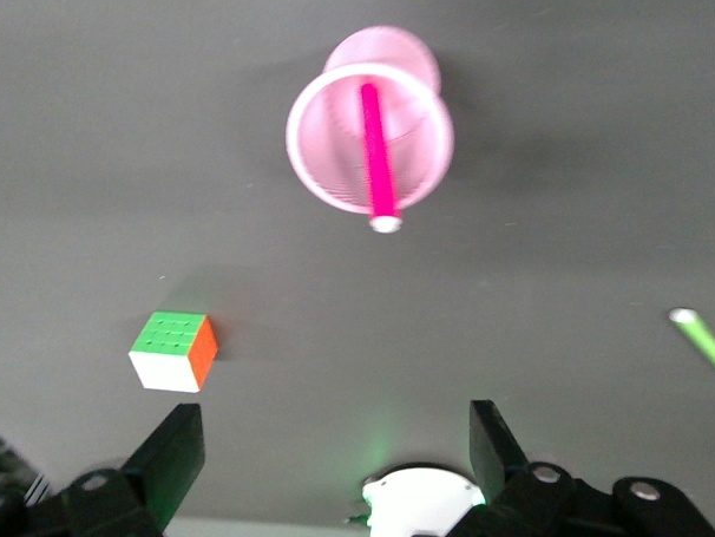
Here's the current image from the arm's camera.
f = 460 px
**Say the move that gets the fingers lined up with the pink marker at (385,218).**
Right 2.0 centimeters, up 7.6 centimeters.

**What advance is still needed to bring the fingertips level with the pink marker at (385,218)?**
10.2 centimeters.

